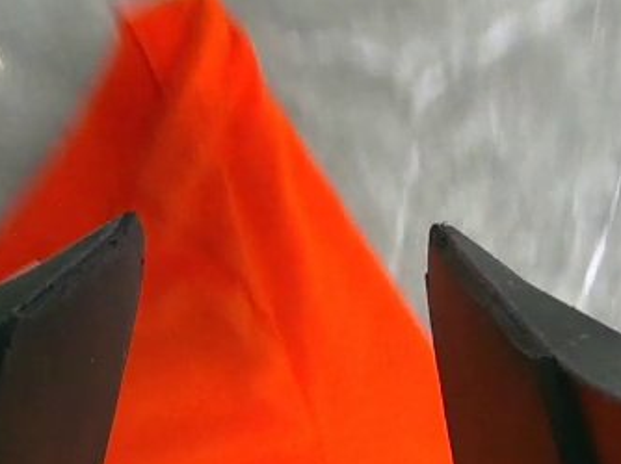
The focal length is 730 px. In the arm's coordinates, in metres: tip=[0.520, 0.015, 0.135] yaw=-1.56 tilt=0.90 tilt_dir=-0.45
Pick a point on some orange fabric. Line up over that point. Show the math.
Orange fabric: at (279, 453)
Spot straight below the gripper: (127, 167)
Error right in the image ≈ 0.058 m
Error up in the image ≈ -0.120 m
Image right, in the arm's axes = (cos(yaw), sin(yaw)) = (cos(-1.56), sin(-1.56)) = (0.011, -1.000)
Image up, in the arm's axes = (-sin(yaw), cos(yaw)) = (1.000, 0.011)
Move = error right × image right + error up × image up = 0.058 × (0.011, -1.000) + (-0.120) × (1.000, 0.011) = (-0.119, -0.059) m
Goal = tip + move = (0.520, 0.015) + (-0.119, -0.059) = (0.401, -0.044) m
Distance to move = √((-0.119)² + (-0.059)²) = 0.133 m
Lined up before moving (within 0.02 m)? 0.133 ≥ 0.02, so no
